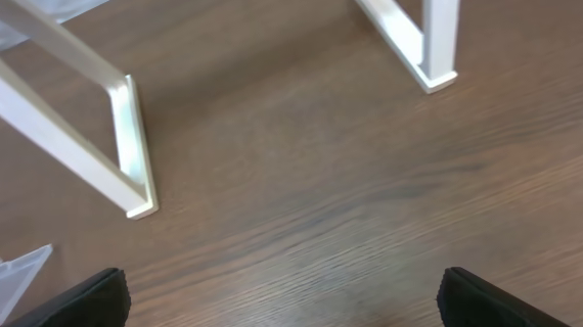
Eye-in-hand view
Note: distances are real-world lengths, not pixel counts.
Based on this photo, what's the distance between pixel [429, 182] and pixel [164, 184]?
Around 23.2 cm

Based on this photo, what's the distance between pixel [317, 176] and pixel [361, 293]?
Around 9.8 cm

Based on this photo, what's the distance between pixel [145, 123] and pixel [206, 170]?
Around 9.8 cm

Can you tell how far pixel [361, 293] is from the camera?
Around 23.8 cm

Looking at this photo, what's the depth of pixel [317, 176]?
Around 28.4 cm

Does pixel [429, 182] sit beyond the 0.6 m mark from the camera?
Nope

